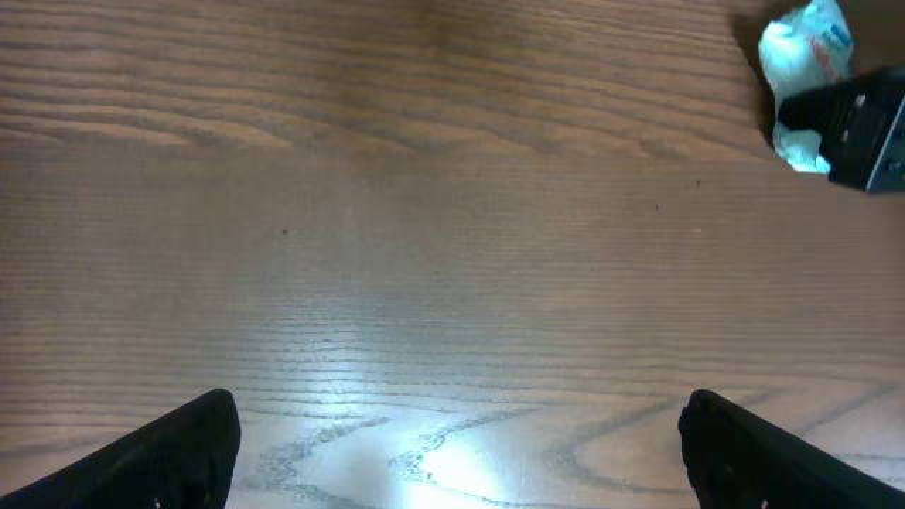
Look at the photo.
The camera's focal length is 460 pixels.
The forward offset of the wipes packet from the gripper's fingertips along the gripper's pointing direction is 26.7 cm.
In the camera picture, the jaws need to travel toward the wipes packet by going up.
